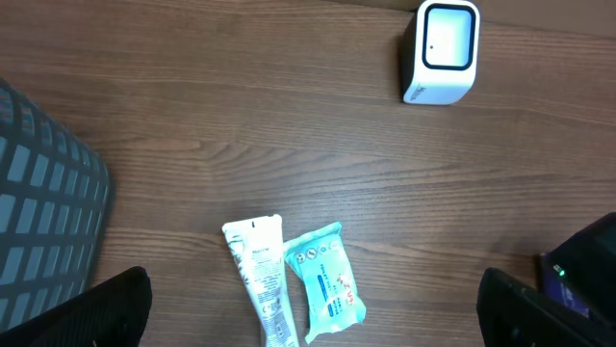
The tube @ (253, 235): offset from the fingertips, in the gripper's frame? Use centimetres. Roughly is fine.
7 centimetres to the left, 16 centimetres down, 24 centimetres forward
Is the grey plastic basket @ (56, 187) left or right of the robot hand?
Left
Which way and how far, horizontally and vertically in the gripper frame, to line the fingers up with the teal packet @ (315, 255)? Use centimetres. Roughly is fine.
1 centimetre to the right and 19 centimetres down
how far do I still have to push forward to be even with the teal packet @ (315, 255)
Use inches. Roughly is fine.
9 inches
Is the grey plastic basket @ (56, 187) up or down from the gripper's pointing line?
Down
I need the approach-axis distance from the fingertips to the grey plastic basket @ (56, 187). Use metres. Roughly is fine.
0.16 metres
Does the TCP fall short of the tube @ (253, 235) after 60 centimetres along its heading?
No
